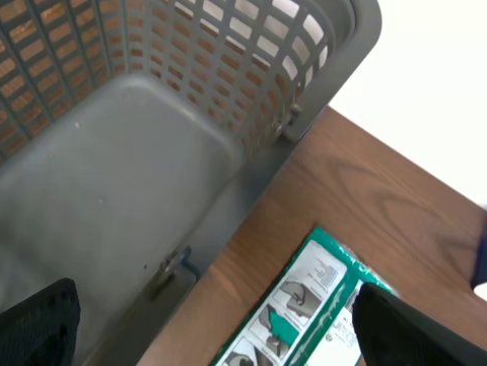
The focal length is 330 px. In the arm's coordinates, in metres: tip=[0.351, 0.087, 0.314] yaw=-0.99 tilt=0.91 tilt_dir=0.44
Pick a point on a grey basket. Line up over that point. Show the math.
Grey basket: pixel (223, 71)
Where the gripper would land: (166, 329)
Gap right in the picture ≈ 0.041 m
Gap up in the picture ≈ 0.274 m
Picture right, in the arm's axes = (cos(yaw), sin(yaw)) = (cos(-0.99), sin(-0.99)) = (0.549, -0.836)
Picture up, in the arm's axes = (-sin(yaw), cos(yaw)) = (0.836, 0.549)
Move = gap right · picture right + gap up · picture up = 0.041 · (0.549, -0.836) + 0.274 · (0.836, 0.549) = (0.252, 0.116) m
Target = tip + move = (0.351, 0.087) + (0.252, 0.116) = (0.603, 0.203) m
Length of the move = √(0.252² + 0.116²) = 0.277 m
Lined up to begin with (within 0.02 m)? 0.277 ≥ 0.02, so no
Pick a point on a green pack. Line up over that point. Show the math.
Green pack: pixel (295, 330)
Where the gripper would land: (166, 329)
Gap right in the picture ≈ 0.153 m
Gap up in the picture ≈ 0.000 m
Picture right, in the arm's axes = (cos(yaw), sin(yaw)) = (cos(-0.99), sin(-0.99)) = (0.549, -0.836)
Picture up, in the arm's axes = (-sin(yaw), cos(yaw)) = (0.836, 0.549)
Move = gap right · picture right + gap up · picture up = 0.153 · (0.549, -0.836) + 0.000 · (0.836, 0.549) = (0.084, -0.128) m
Target = tip + move = (0.351, 0.087) + (0.084, -0.128) = (0.435, -0.041) m
Length of the move = √(0.084² + (-0.128)²) = 0.153 m
Lined up to begin with (within 0.02 m)? 0.153 ≥ 0.02, so no
